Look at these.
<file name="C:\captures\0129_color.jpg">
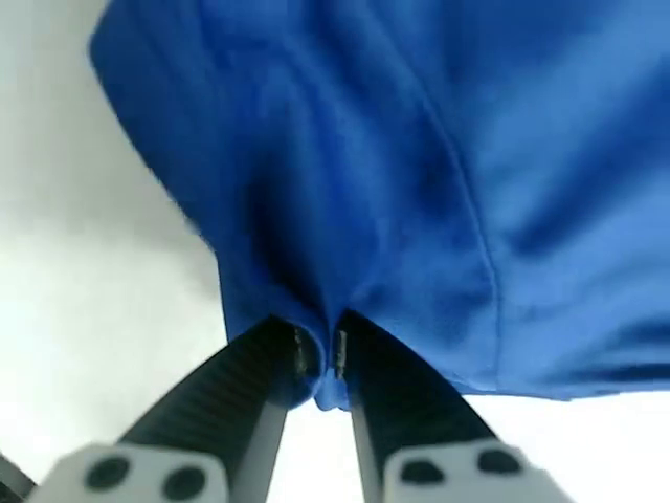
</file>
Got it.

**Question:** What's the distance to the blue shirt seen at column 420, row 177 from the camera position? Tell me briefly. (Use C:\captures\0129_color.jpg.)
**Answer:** Estimated at 11.5 cm.

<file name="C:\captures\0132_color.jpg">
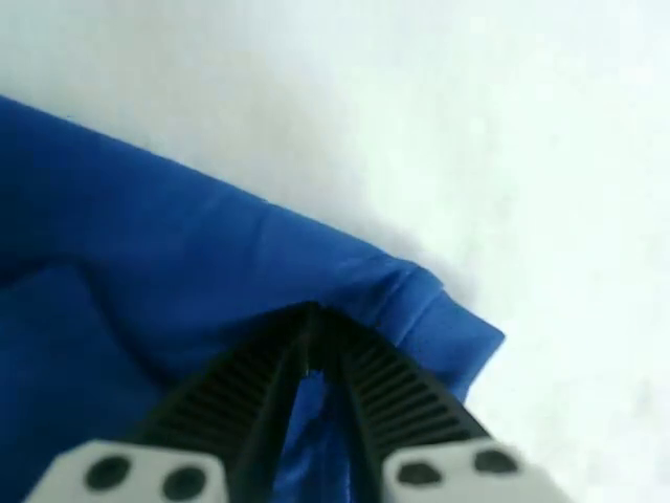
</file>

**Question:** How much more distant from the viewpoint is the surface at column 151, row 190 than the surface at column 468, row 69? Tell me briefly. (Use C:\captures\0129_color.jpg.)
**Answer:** Roughly 2.4 cm.

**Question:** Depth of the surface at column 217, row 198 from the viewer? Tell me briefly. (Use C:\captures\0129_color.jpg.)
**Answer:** Estimated at 12.1 cm.

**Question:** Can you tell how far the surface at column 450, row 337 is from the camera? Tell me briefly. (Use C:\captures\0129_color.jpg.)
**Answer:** Estimated at 13.9 cm.

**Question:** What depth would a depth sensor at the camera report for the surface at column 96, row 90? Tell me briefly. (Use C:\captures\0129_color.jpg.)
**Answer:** Roughly 11.2 cm.

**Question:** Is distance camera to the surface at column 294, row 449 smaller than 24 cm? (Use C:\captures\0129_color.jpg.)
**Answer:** Yes.

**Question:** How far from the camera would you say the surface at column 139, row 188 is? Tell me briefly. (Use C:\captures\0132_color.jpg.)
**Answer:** Depth: 11.6 cm.

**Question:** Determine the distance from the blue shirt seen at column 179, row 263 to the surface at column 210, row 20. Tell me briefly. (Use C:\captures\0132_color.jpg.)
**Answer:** Looks like 5.8 cm.

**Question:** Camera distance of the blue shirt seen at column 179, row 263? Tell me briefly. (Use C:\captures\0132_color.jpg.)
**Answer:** Somewhere near 12.1 cm.

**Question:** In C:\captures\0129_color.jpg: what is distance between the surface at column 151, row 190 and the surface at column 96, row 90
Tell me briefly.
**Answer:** Around 2.6 cm.

